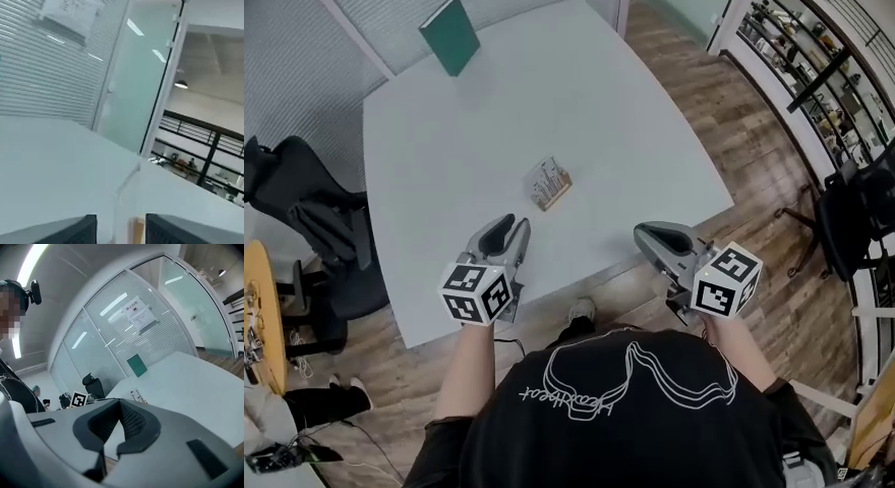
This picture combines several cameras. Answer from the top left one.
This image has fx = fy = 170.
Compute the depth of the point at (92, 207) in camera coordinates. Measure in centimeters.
31.6 cm

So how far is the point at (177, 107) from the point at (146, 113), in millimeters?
3610 mm

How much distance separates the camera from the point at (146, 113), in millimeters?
1981 mm

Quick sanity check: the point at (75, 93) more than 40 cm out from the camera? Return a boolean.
true

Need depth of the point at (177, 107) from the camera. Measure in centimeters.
525.9 cm

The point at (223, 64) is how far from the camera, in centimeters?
460.7 cm

